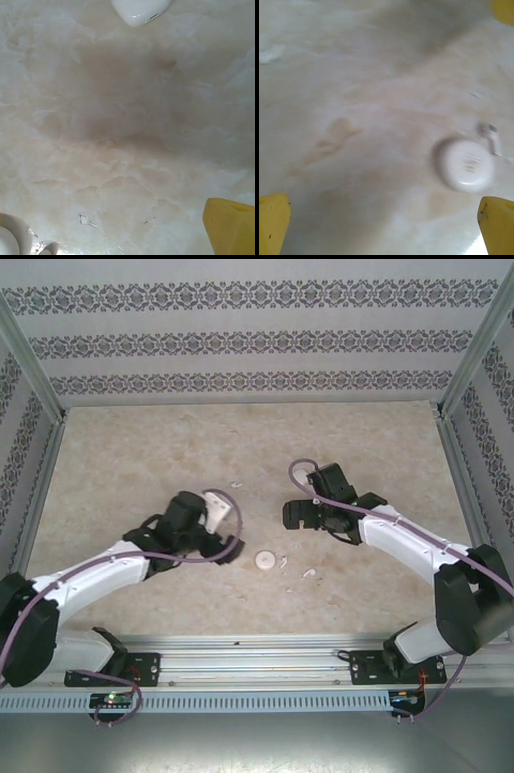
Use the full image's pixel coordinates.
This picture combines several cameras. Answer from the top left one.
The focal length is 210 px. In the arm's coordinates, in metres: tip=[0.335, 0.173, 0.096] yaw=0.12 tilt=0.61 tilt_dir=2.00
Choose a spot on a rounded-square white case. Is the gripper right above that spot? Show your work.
Rounded-square white case: pixel (140, 9)
Going straight down, the gripper lands at: (122, 183)
Error right in the picture ~ 0.019 m
Error up in the picture ~ 0.145 m
Picture right, in the arm's axes = (cos(yaw), sin(yaw)) = (cos(0.12), sin(0.12)) = (0.993, 0.120)
Picture up, in the arm's axes = (-sin(yaw), cos(yaw)) = (-0.120, 0.993)
Move = error right * picture right + error up * picture up = 0.019 * (0.993, 0.120) + 0.145 * (-0.120, 0.993) = (0.001, 0.146) m
Goal = tip + move = (0.335, 0.173) + (0.001, 0.146) = (0.336, 0.319) m
Length of the move = sqrt(0.001**2 + 0.146**2) = 0.146 m
Lined up (within 0.02 m)? 0.146 >= 0.02, so no
